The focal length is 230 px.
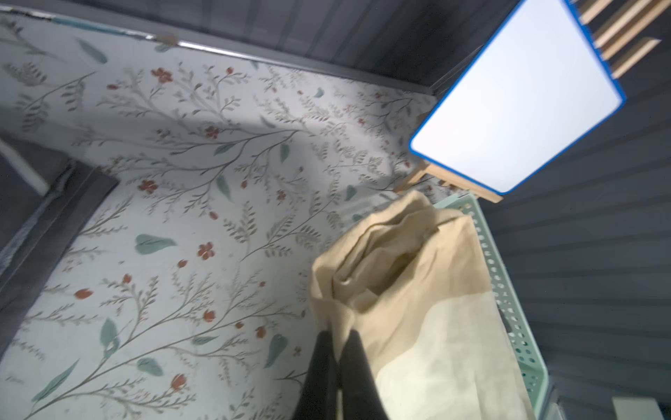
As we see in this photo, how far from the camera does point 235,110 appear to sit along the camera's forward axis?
303mm

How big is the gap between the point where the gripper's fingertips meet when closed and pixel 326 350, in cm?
1.6

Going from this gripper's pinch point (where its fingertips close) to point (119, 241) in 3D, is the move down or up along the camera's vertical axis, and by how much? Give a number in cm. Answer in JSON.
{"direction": "up", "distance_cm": 2.3}

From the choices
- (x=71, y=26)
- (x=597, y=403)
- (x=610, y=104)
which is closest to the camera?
(x=71, y=26)

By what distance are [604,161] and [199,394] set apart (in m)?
0.730

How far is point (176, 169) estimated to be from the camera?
0.819 feet

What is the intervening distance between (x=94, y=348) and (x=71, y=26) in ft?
0.947

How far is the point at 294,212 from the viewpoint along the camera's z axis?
31.1cm

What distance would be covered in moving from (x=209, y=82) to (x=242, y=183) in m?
0.128

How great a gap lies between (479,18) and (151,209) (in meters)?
0.637

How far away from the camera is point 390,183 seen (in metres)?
0.434

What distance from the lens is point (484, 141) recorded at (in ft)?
1.199

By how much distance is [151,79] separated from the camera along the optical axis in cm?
25.9

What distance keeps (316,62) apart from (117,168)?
0.335 meters

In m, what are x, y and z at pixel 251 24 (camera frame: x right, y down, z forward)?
(-0.121, -0.251, 0.341)

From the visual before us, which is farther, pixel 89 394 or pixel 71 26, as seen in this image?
pixel 71 26

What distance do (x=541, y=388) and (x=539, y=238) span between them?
0.305 meters

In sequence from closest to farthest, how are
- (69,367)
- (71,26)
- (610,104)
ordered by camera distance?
(69,367)
(71,26)
(610,104)

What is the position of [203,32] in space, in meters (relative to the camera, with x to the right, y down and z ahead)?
(-0.183, -0.231, 0.326)

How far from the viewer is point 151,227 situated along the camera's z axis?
0.740 feet

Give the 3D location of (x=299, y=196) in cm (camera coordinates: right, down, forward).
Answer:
(-4.8, -1.6, 32.2)

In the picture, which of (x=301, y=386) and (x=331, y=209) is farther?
(x=331, y=209)

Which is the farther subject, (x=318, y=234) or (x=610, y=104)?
(x=610, y=104)

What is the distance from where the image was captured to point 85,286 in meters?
0.192

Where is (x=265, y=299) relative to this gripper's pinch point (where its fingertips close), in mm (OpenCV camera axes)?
(-78, 44, 169)

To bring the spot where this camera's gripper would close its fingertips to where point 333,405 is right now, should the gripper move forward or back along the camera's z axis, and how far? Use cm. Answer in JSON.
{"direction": "back", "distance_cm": 3.1}

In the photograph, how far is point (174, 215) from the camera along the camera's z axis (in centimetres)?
23.8
